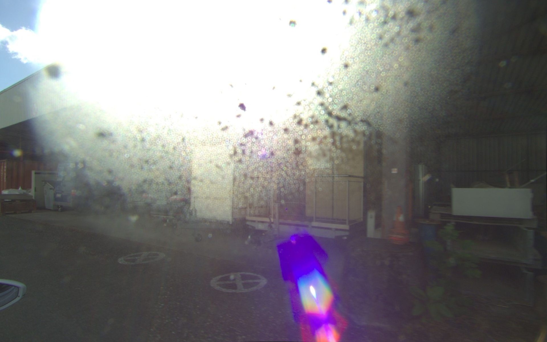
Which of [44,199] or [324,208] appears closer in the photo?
[324,208]

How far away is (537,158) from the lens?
45.0 feet

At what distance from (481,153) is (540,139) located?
240 cm

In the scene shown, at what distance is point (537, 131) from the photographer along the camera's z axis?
13646 mm

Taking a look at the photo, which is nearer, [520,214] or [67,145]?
[520,214]

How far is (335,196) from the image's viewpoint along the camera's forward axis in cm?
642

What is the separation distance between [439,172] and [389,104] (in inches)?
562

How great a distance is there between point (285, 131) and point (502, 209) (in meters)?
4.79

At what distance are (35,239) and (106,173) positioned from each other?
19.4 ft

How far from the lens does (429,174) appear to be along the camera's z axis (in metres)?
15.9

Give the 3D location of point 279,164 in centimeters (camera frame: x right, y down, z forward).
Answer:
(16, -29, 727)

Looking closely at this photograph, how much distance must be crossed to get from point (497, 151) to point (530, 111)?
11.0ft

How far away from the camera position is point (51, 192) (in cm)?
1377

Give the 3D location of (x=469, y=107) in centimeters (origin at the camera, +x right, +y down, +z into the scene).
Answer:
(818, -275, 1168)

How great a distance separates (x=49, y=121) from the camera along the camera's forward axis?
61.6 feet

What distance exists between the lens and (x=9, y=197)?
12.5 metres

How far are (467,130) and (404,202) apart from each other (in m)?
14.0

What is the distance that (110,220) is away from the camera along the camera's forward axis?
407 inches

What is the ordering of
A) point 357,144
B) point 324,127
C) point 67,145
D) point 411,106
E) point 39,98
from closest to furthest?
point 411,106
point 357,144
point 324,127
point 39,98
point 67,145

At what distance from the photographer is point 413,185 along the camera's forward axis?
401 cm

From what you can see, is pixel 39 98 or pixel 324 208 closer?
pixel 324 208

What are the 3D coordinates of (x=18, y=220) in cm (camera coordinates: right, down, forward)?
(-927, 155, 1013)

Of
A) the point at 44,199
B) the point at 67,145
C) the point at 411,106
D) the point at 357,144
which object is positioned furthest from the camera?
the point at 67,145
